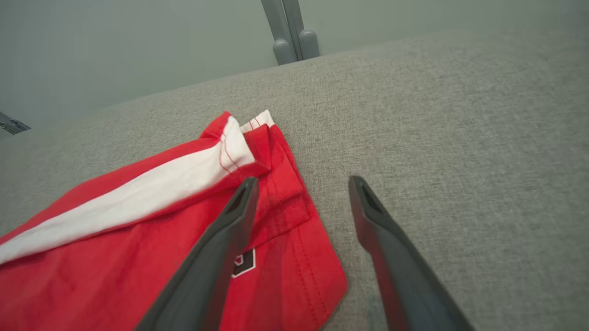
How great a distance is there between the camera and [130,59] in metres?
0.530

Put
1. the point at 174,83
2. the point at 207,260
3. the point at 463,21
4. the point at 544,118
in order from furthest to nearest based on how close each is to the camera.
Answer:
the point at 174,83 → the point at 463,21 → the point at 544,118 → the point at 207,260

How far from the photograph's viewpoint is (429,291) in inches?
2.30

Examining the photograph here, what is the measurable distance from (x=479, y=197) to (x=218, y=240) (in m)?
0.122

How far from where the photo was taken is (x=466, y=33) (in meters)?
0.189

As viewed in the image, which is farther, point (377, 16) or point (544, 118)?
point (377, 16)

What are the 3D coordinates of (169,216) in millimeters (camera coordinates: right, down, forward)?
(-71, 29, 125)

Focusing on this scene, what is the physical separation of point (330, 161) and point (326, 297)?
0.250ft

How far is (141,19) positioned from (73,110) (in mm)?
424

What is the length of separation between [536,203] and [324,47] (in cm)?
49.7

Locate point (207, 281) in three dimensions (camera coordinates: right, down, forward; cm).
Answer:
(-2.5, 3.3, 6.3)

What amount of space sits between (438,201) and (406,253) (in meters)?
0.062

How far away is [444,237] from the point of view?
106 millimetres

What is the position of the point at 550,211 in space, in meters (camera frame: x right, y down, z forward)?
(0.119, 0.022, 0.102)

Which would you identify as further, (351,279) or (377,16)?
(377,16)

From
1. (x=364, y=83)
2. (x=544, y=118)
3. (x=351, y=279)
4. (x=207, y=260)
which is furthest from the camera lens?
(x=364, y=83)

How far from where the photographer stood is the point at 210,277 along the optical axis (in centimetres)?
6.4

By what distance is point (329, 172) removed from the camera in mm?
139

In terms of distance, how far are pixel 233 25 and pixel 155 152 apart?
0.397 m

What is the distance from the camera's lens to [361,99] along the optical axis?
0.559ft

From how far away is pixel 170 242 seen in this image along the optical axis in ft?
0.382

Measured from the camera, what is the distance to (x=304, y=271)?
0.327 ft

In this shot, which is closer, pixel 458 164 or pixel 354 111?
pixel 458 164
